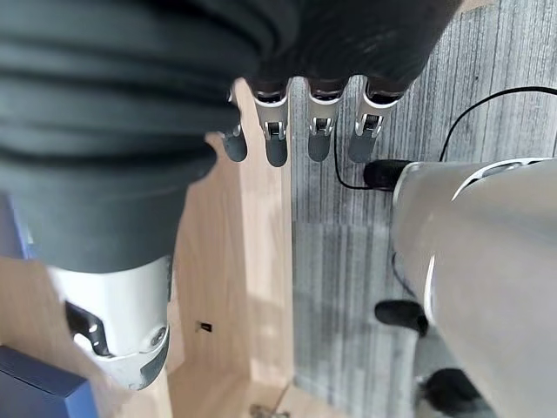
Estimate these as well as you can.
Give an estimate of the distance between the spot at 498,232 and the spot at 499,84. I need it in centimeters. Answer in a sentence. The segment joining the spot at 498,232 and the spot at 499,84 has a length of 54.4 cm.
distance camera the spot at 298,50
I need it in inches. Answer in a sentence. The spot at 298,50 is at a depth of 2.6 in.
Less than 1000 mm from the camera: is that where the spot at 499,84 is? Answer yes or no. yes
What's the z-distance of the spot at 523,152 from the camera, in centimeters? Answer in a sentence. The camera sees the spot at 523,152 at a depth of 52.7 cm.
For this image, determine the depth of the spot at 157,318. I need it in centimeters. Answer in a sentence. In this image, the depth of the spot at 157,318 is roughly 6.8 cm.
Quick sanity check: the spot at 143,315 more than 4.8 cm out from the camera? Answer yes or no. yes
